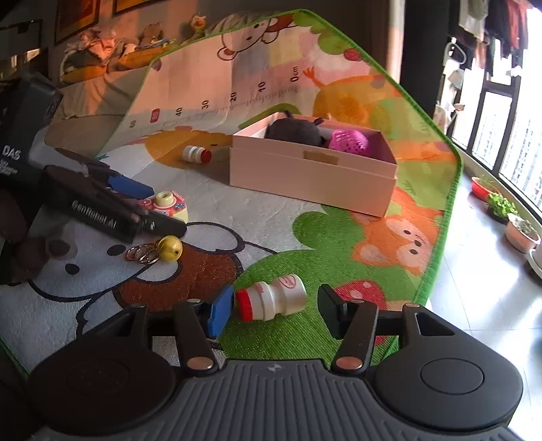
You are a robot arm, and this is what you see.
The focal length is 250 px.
(1) In the real world, how long is the small bottle at pixel x=262, y=300? I need it in cm. Format: JSON
Solution: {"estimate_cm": 3.8}
(2) What does the small bottle at pixel x=262, y=300 measure across? I need it in cm. Format: JSON
Solution: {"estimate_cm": 1.7}
(3) Check which of the small bottle at pixel x=262, y=300 and the cardboard box is farther from the camera. Format: JSON
Solution: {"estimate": "cardboard box"}
